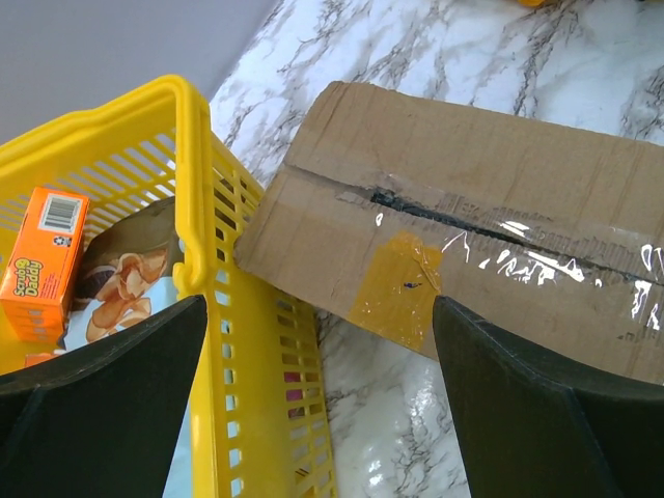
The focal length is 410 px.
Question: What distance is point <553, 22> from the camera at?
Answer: About 43.6 cm

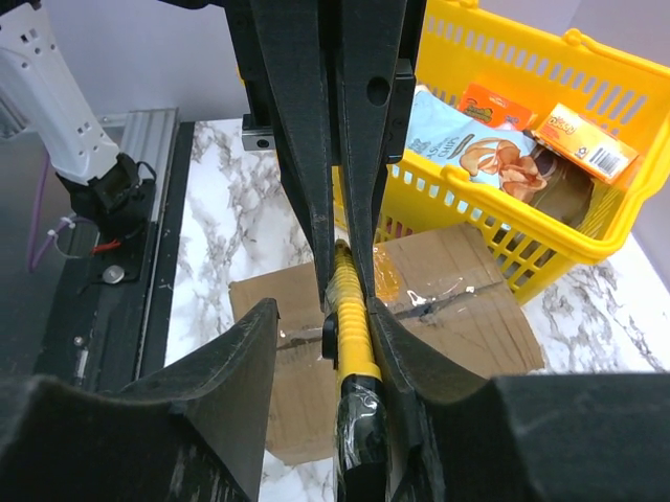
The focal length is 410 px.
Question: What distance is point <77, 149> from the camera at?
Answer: About 47.1 cm

